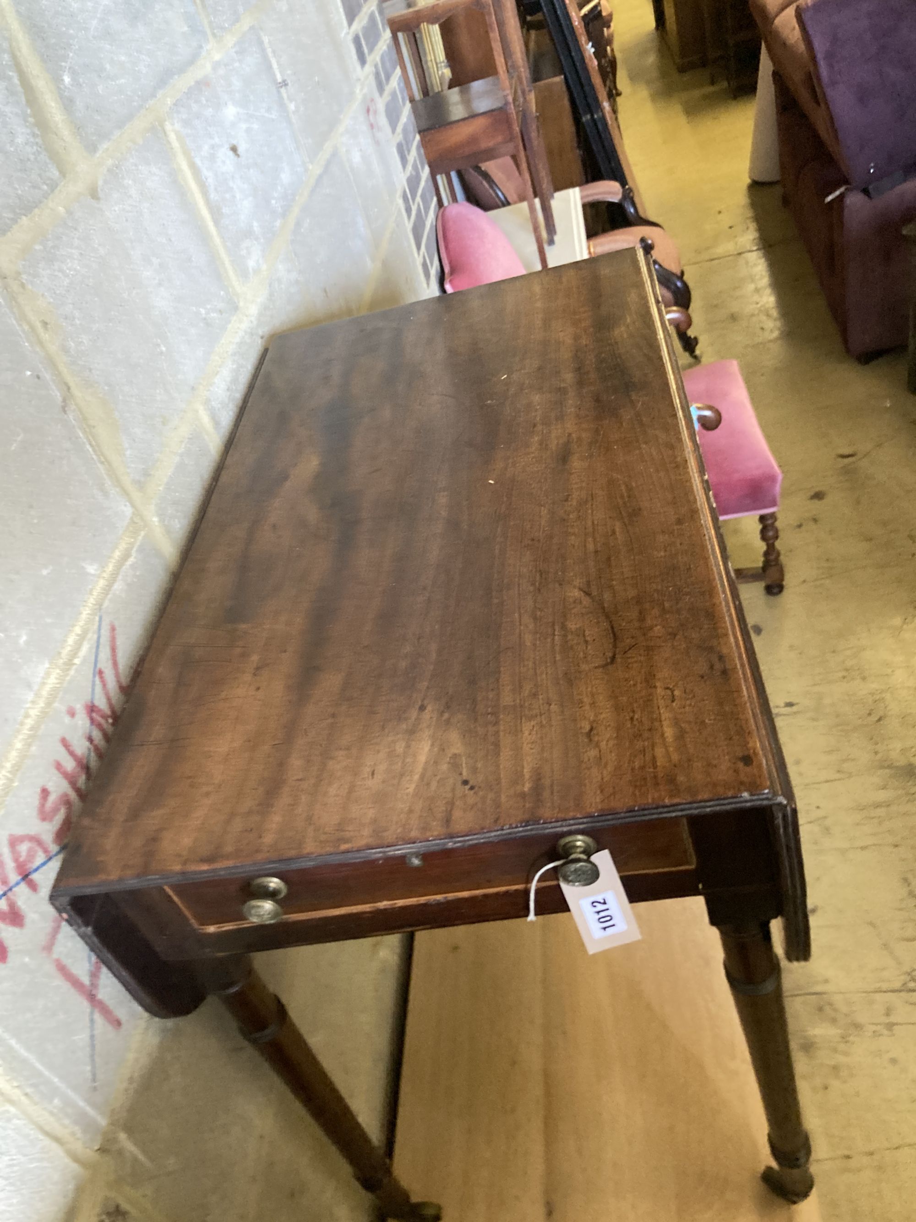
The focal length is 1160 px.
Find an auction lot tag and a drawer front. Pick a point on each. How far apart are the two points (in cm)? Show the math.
Auction lot tag: at (602, 908), depth ≈ 88.5 cm
Drawer front: at (423, 878), depth ≈ 88.7 cm
Offset across the image ≈ 13.9 cm
Depth offset = 88.7 − 88.5 = 0.2 cm
Total distance = √(offset across the image² + depth offset²) = √(13.9² + 0.2²) = 13.9 cm
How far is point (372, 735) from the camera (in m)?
0.867
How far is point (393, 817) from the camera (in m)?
0.813
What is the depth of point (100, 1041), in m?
0.951
